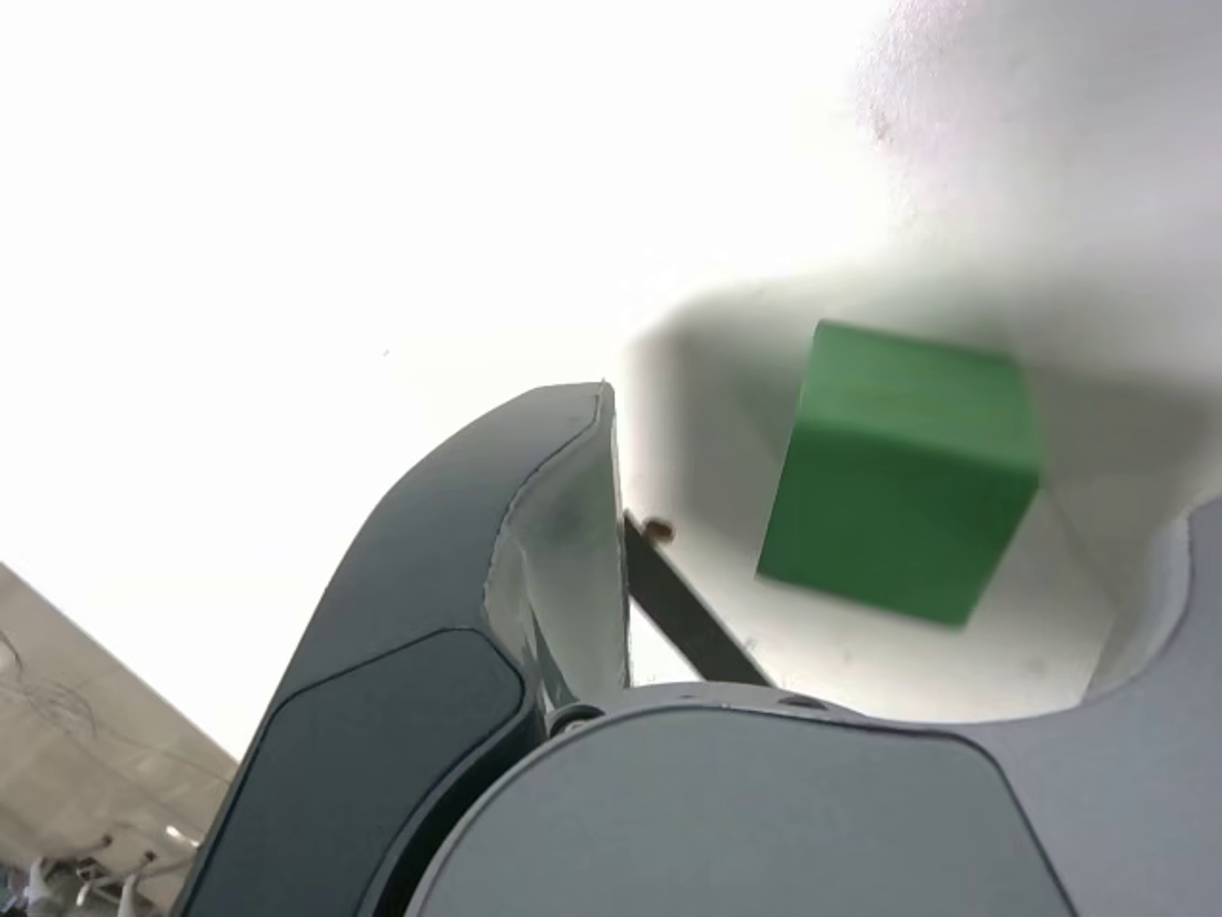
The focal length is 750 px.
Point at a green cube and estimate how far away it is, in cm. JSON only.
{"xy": [909, 478], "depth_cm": 12.5}
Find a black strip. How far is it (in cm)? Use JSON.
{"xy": [663, 597], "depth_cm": 21.5}
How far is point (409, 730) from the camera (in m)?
0.066
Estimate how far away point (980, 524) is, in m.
0.125
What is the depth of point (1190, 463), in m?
0.148
